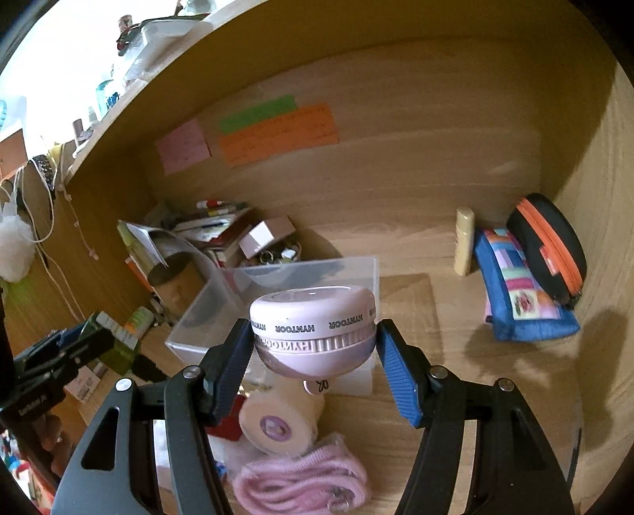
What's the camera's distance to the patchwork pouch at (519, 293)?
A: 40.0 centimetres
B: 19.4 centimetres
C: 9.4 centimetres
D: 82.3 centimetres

B

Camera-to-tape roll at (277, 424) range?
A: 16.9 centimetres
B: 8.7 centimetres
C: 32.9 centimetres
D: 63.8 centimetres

A

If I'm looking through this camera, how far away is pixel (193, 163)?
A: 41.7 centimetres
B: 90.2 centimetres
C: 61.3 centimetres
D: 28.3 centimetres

A

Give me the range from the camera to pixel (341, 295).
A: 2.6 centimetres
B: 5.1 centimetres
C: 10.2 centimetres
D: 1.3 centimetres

C

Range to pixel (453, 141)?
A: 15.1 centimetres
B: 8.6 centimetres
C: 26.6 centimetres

C

